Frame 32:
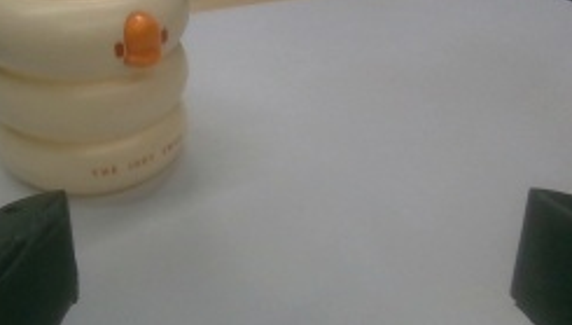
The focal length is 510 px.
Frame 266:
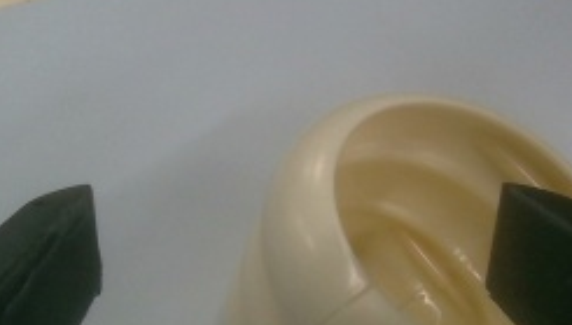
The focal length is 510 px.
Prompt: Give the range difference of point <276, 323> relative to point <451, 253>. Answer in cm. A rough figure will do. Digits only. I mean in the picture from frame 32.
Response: -5

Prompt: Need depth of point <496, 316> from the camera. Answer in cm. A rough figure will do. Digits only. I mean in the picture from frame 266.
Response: 18

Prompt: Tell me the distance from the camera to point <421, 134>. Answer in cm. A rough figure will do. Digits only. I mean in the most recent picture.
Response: 17

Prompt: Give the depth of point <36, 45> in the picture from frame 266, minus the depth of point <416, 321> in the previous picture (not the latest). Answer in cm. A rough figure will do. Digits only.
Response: 4

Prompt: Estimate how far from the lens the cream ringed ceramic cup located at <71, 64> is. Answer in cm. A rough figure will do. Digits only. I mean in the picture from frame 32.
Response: 20

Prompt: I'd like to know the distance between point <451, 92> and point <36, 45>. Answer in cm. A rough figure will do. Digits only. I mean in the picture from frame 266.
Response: 24

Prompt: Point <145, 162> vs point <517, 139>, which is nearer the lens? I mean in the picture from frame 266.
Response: point <517, 139>

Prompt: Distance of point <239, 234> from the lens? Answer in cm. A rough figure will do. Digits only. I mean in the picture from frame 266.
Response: 22

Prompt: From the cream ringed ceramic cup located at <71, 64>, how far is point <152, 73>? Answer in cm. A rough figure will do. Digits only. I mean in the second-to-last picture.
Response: 4

